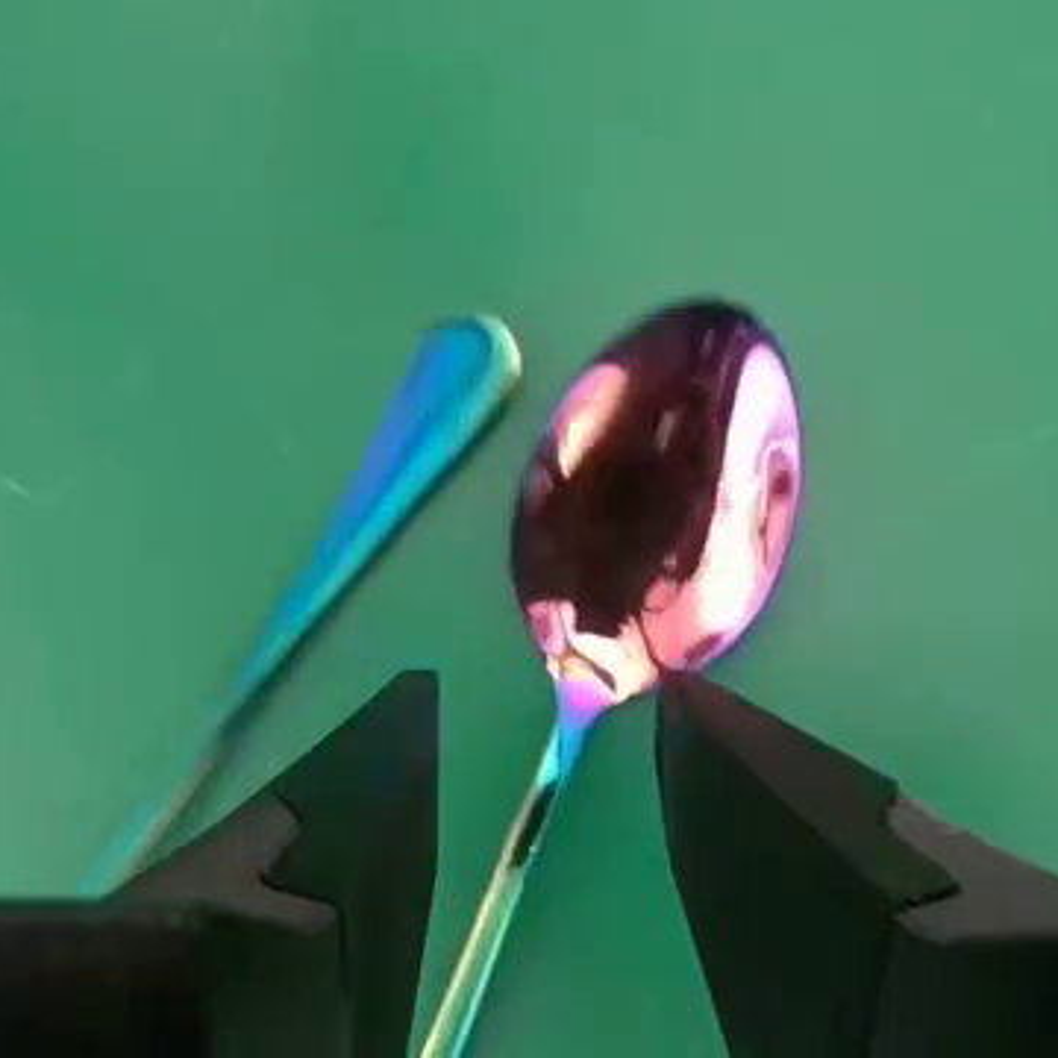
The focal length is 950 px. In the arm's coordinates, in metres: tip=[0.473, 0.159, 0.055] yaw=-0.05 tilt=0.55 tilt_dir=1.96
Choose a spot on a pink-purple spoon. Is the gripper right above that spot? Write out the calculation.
Pink-purple spoon: pixel (659, 504)
Going straight down, the gripper lands at: (576, 690)
Offset right in the image ≈ 0.013 m
Offset up in the image ≈ 0.025 m
Image right, in the arm's axes = (cos(yaw), sin(yaw)) = (cos(-0.05), sin(-0.05)) = (0.999, -0.050)
Image up, in the arm's axes = (-sin(yaw), cos(yaw)) = (0.050, 0.999)
Move = offset right × image right + offset up × image up = 0.013 × (0.999, -0.050) + 0.025 × (0.050, 0.999) = (0.014, 0.024) m
New position = tip + move = (0.473, 0.159) + (0.014, 0.024) = (0.487, 0.183) m
Distance to move = √(0.014² + 0.024²) = 0.028 m
Lined up (within 0.02 m)? 0.028 ≥ 0.02, so no
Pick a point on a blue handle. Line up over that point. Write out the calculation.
Blue handle: pixel (362, 515)
Going straight down, the gripper lands at: (576, 690)
Offset right in the image ≈ -0.037 m
Offset up in the image ≈ 0.028 m
Image right, in the arm's axes = (cos(yaw), sin(yaw)) = (cos(-0.05), sin(-0.05)) = (0.999, -0.050)
Image up, in the arm's axes = (-sin(yaw), cos(yaw)) = (0.050, 0.999)
Move = offset right × image right + offset up × image up = -0.037 × (0.999, -0.050) + 0.028 × (0.050, 0.999) = (-0.036, 0.030) m
New position = tip + move = (0.473, 0.159) + (-0.036, 0.030) = (0.437, 0.189) m
Distance to move = √((-0.036)² + 0.030²) = 0.047 m
Lined up already (within 0.02 m)? 0.047 ≥ 0.02, so no
